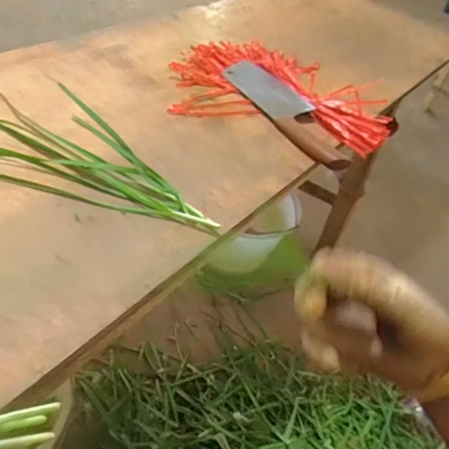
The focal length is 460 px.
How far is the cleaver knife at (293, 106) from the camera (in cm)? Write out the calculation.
Edge pixels: (238, 62), (347, 167)
True size across the view ~ 22.3 cm
Size in the image = sqrt((347 - 238)**2 + (167 - 62)**2) = 151 px
Distance from the camera = focal length * true size / size in the image = 460 * 22.3 / 151 = 67.9 cm
